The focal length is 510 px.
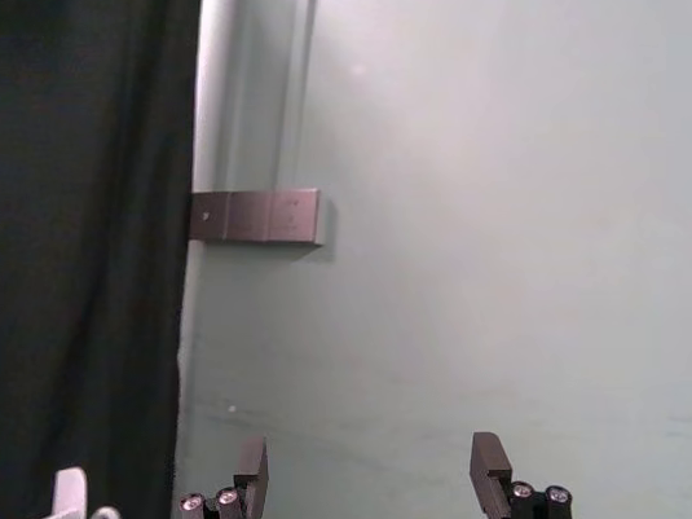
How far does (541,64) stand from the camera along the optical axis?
0.720m

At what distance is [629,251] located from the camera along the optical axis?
65.0 cm

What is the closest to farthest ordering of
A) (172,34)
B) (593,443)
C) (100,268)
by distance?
(593,443), (100,268), (172,34)

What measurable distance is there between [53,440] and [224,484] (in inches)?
11.31

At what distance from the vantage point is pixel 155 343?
89.1cm

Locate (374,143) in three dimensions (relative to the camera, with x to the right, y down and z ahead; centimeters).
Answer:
(4.6, -18.6, 82.0)

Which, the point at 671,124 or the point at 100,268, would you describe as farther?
the point at 100,268

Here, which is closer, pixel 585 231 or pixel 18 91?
pixel 585 231

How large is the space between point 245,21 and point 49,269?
1.868ft

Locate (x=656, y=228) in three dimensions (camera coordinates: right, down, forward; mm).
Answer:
(387, -39, 640)

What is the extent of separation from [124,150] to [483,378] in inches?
27.19

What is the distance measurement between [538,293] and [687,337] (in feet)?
0.574

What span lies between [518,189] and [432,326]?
0.751 ft

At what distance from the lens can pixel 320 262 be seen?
84.0 centimetres

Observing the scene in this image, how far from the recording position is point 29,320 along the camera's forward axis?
2.539 ft

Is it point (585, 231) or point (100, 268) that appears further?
point (100, 268)

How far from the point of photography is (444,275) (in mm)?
749

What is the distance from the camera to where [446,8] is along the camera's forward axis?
78.7 centimetres

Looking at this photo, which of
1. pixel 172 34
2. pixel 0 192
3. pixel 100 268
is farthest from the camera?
pixel 172 34

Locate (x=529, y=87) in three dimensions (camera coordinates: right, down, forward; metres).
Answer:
(0.259, -0.243, 0.724)

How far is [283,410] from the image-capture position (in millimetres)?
839

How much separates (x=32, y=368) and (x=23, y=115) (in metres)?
0.389

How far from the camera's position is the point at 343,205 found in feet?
2.729
